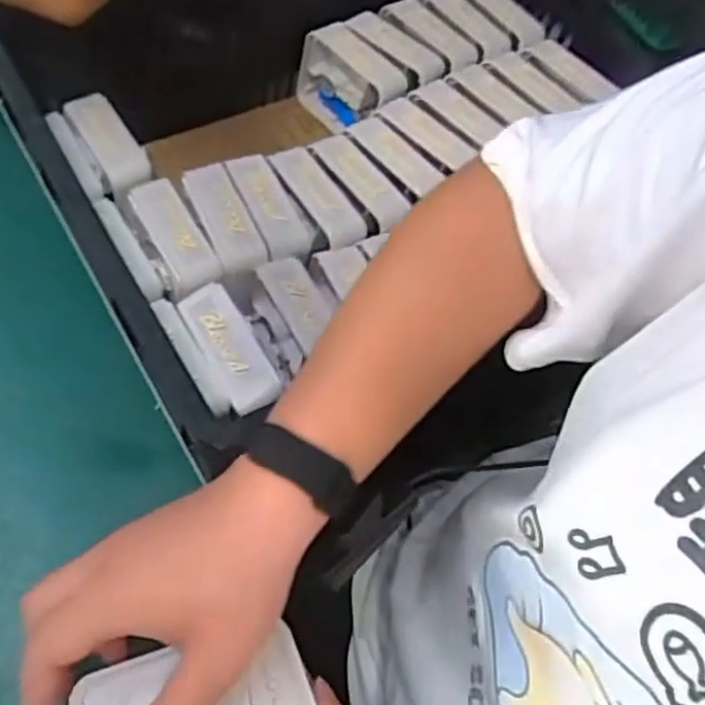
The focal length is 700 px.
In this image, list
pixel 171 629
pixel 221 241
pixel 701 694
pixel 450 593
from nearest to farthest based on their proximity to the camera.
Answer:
pixel 701 694 → pixel 171 629 → pixel 450 593 → pixel 221 241

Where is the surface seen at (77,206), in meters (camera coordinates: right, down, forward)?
(-0.209, -0.111, 0.502)

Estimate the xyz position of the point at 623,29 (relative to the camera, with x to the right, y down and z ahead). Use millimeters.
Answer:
(464, -574, 1336)

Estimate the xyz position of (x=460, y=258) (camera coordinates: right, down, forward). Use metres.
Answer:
(0.058, -0.054, 0.414)

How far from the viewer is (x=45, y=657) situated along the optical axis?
0.31 meters

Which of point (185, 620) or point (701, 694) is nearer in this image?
point (701, 694)

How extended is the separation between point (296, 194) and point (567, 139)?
0.33m

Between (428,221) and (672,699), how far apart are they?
0.26 m

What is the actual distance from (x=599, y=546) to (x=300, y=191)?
0.45 meters

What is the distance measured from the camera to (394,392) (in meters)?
0.41

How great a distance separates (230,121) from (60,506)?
0.52 metres

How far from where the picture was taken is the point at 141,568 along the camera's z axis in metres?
0.33

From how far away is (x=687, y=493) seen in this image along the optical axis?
0.906 ft

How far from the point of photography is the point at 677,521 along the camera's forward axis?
277mm

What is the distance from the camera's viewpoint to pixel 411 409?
40.5cm

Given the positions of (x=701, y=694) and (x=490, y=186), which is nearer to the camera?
(x=701, y=694)

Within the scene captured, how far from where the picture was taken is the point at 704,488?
27.0cm

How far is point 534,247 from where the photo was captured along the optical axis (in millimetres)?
401

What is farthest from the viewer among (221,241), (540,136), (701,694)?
(221,241)

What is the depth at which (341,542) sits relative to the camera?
376 millimetres

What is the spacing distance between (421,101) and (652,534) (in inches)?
22.26

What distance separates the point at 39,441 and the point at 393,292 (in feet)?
0.87

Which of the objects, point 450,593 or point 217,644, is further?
point 450,593
